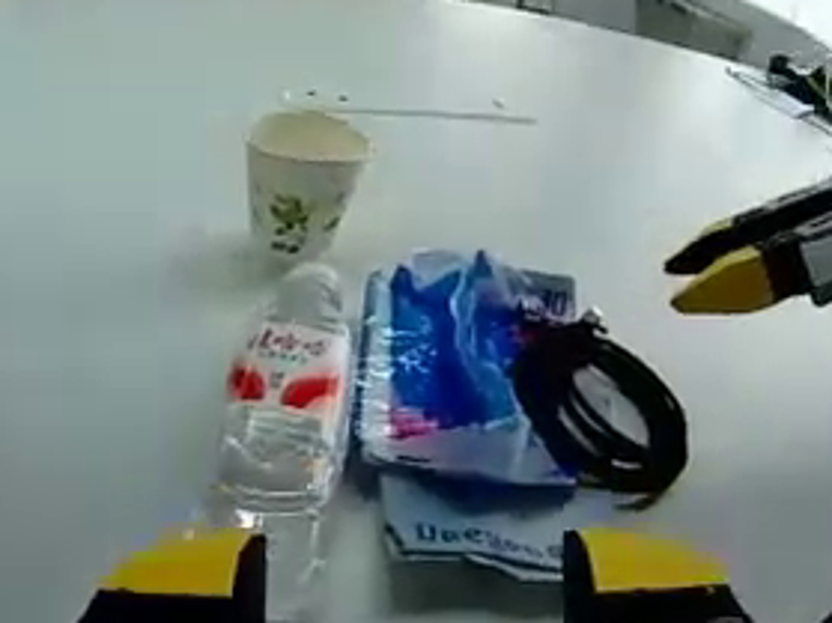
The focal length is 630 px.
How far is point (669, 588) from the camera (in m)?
0.081
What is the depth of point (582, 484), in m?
0.281
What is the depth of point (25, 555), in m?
0.192
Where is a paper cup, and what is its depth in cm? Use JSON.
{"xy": [308, 204], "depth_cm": 35.0}
